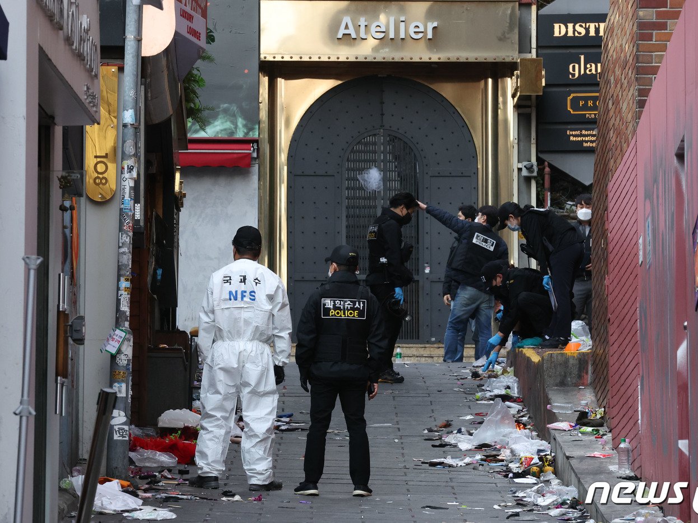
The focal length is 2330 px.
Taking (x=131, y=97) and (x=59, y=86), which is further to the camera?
(x=131, y=97)

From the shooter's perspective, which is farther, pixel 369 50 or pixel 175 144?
pixel 369 50

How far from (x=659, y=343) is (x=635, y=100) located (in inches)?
125

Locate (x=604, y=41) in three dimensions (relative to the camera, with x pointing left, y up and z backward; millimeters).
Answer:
(-2307, 1995, -21071)

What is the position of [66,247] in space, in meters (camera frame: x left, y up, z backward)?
(1.83, 0.09, -15.13)

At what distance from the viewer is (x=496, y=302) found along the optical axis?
3334 cm

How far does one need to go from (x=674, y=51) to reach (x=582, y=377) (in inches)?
328

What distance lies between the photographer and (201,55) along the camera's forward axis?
88.9 feet

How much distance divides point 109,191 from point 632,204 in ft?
13.8

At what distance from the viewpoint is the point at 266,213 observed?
38317 millimetres

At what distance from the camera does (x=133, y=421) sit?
2180 centimetres

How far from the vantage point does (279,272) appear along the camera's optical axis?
1512 inches

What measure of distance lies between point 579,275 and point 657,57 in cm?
888

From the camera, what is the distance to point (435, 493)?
17.4 meters

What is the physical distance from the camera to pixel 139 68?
1725 centimetres

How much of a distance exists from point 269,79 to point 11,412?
1148 inches

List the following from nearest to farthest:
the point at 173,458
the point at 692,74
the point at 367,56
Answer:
the point at 692,74 < the point at 173,458 < the point at 367,56

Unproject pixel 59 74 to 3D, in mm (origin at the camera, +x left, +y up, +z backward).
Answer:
(1469, 950, -11817)

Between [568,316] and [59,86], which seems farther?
[568,316]

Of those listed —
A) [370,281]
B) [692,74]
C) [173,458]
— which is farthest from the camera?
[370,281]

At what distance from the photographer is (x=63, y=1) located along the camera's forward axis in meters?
12.0

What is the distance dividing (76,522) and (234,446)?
39.5 feet

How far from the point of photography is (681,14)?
12.6m
